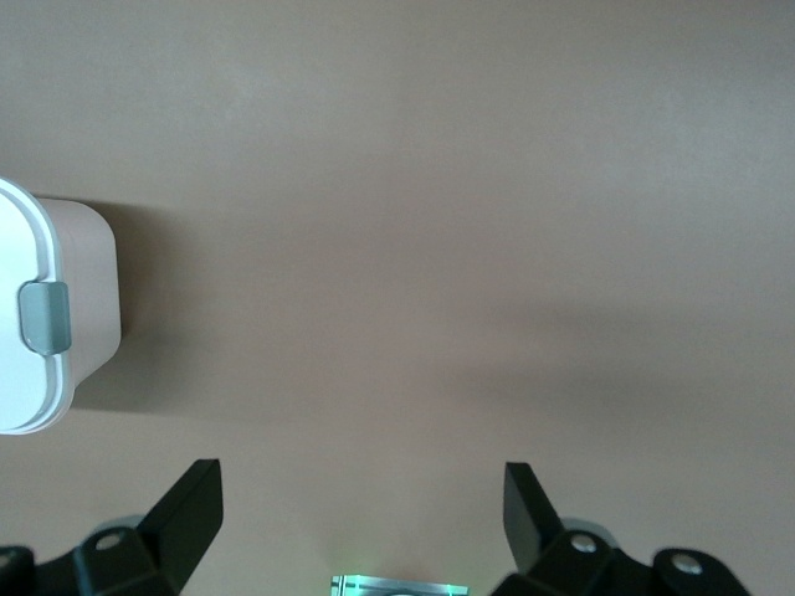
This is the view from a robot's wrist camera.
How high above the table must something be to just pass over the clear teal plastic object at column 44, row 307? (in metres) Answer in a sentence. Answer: Its top is 0.159 metres up.
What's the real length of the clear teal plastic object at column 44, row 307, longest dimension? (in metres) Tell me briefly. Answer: 0.064 metres, roughly.
